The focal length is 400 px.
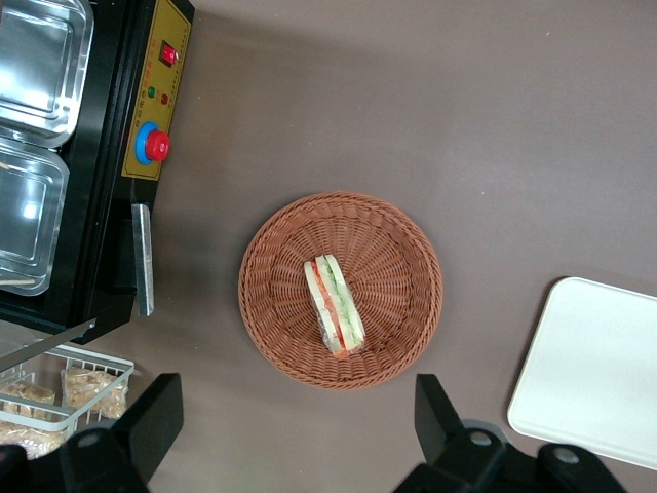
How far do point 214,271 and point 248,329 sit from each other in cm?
11.2

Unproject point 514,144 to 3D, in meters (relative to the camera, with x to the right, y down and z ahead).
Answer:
(0.265, -0.156, 0.573)

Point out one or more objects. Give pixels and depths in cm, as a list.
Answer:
- sandwich [336, 306]: 54.2 cm
- tray [595, 371]: 61.1 cm
- basket [400, 267]: 59.8 cm

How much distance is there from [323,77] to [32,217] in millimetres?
431

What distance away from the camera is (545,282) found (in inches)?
23.57

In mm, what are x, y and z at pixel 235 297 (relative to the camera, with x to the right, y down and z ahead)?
(-154, 73, 640)

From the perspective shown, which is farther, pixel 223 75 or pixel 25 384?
pixel 25 384

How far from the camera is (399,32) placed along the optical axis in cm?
56.4

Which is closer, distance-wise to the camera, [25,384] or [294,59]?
[294,59]

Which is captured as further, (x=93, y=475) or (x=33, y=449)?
(x=33, y=449)

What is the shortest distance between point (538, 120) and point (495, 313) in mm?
290

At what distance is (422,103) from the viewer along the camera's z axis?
57.5 cm

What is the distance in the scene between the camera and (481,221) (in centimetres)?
59.2

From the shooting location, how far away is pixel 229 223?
2.042 feet

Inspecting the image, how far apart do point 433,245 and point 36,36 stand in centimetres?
56.8

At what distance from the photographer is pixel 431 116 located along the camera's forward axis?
1.891 feet

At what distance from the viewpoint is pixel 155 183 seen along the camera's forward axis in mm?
602

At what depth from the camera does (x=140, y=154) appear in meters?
0.520
